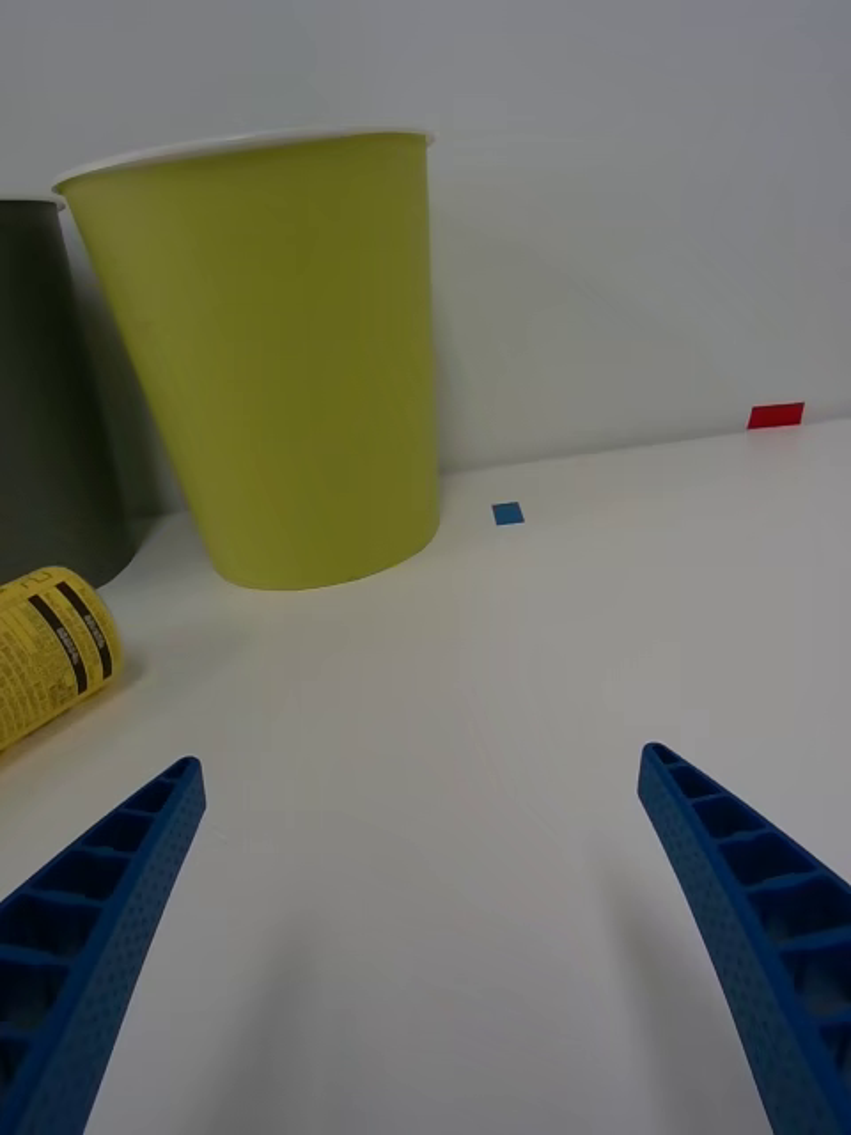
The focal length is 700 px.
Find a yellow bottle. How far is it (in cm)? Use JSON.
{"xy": [54, 641], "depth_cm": 30.2}
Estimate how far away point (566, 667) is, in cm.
31.1
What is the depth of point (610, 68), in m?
0.450
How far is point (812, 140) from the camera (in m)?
0.476
